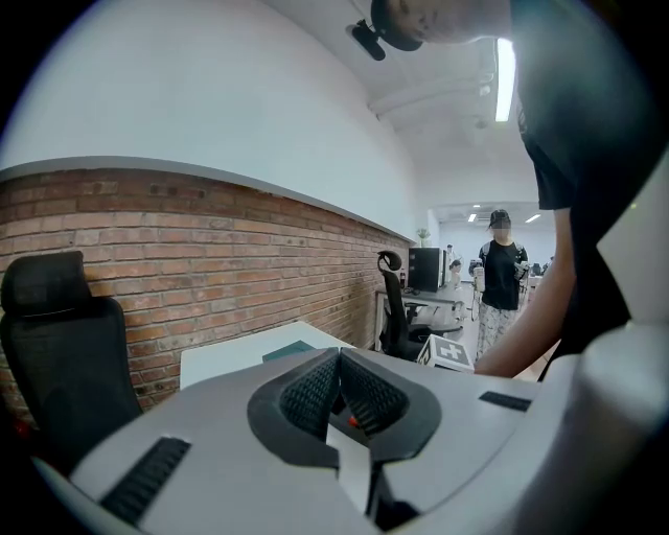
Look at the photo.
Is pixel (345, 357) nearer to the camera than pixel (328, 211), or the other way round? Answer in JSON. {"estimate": "pixel (345, 357)"}
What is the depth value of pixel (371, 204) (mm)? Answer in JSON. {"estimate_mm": 1353}
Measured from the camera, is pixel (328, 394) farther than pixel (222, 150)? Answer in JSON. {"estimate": false}
